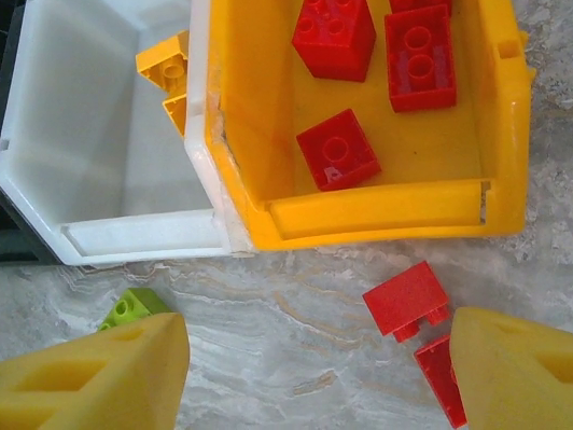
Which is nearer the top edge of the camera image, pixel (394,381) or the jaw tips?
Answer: The jaw tips.
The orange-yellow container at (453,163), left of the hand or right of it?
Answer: right
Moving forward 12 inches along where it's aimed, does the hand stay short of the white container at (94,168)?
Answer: No.
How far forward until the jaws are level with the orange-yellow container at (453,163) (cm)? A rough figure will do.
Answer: 12
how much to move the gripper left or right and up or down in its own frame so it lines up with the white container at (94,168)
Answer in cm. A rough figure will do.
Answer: 14 left / 4 down
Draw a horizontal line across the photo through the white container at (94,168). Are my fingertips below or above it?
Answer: Below.
